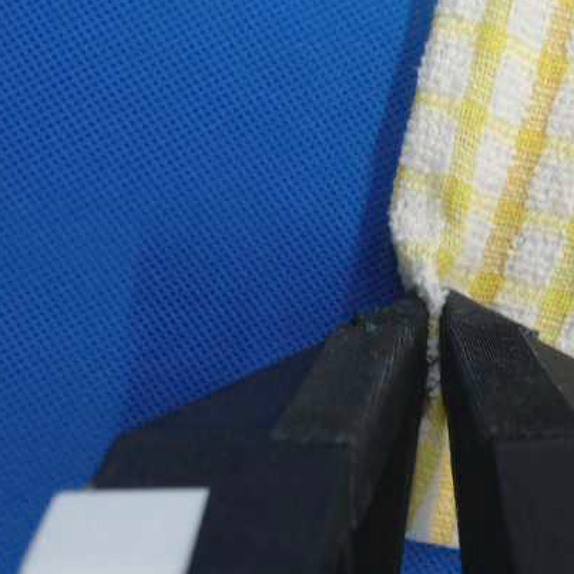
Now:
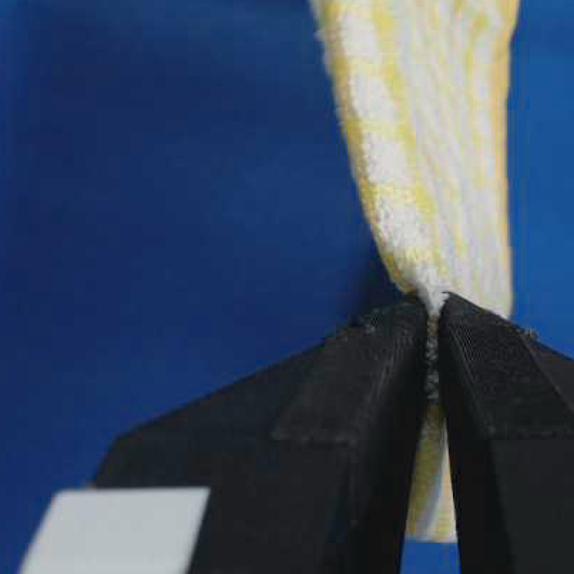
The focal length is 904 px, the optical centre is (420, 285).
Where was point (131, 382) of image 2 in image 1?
[46, 260]
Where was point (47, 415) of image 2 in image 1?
out of view
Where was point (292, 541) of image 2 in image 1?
on the gripper
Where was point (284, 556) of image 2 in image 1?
on the gripper
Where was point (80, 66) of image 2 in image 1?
out of view
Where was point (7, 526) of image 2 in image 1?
out of view
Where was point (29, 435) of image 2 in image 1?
out of view
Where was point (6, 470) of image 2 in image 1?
out of view
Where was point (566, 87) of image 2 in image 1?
out of view
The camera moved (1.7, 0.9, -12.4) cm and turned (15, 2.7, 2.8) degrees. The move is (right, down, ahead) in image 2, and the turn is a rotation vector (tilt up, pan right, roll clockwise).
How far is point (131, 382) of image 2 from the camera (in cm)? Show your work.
Match in image 1: (46, 260)
Lens distortion: small
With the camera's turn undone = (46, 260) rotated by (-15, -2.7, -2.8) degrees = (-12, 523)
Parallax in x = -12 - 131 = -143 px
Pixels from centre = -12 - 420 = -432 px
Depth = (focal length * move right - pixels from centre * move ahead) / parallax = (904 * 1.7 - (-432) * (-12.4)) / (-143) = (1536.8 - 5356.8) / (-143) = -3820 / (-143) = 26.7 cm
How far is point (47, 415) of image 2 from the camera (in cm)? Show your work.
Match in image 1: out of view, so can't triangulate
Depth by eye: about 26.5 cm
